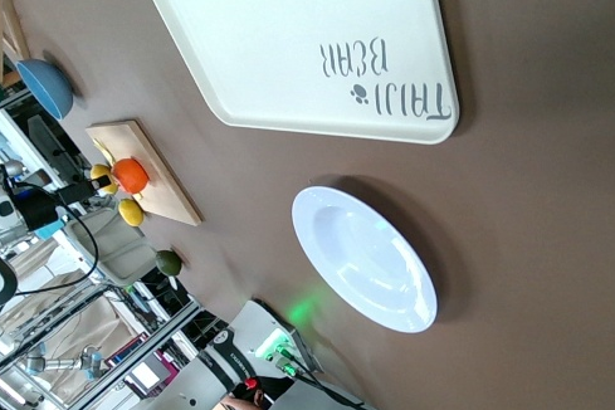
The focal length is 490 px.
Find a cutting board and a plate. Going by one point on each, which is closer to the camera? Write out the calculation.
Cutting board: at (122, 138), depth ~ 98.5 cm
Plate: at (352, 245), depth ~ 61.7 cm
Comparison: 61.7 < 98.5
Closer: plate
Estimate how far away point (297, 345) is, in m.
1.104
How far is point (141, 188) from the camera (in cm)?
104.3
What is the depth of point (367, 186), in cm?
52.8
